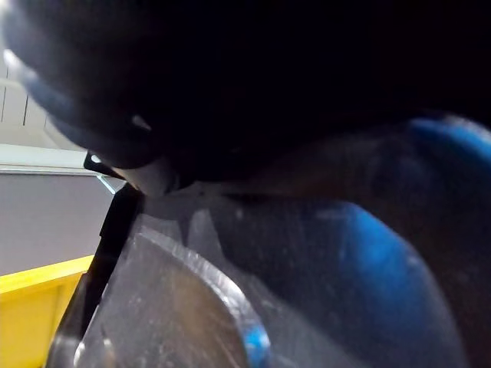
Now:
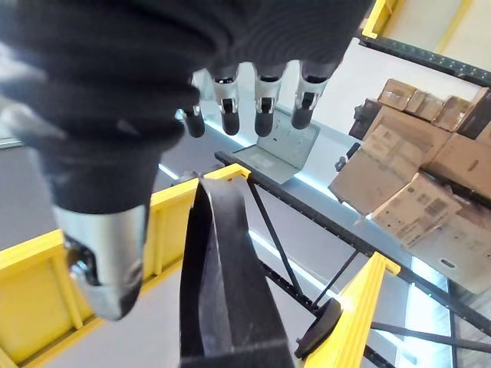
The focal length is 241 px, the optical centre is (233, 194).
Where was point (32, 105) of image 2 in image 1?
moved
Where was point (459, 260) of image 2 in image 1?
out of view
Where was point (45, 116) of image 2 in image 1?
moved
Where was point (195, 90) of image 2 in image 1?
moved
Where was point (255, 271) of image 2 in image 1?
moved
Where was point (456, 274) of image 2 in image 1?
out of view
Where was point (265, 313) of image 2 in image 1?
moved
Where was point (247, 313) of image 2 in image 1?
moved
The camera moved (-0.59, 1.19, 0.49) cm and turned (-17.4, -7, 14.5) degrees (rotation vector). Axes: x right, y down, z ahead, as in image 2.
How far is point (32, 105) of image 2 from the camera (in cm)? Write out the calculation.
Same point in image 1: it moved, so can't triangulate
Estimated depth ≈ 6.3 cm
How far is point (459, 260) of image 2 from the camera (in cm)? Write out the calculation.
Same point in image 1: out of view, so can't triangulate
Estimated depth ≈ 108.4 cm
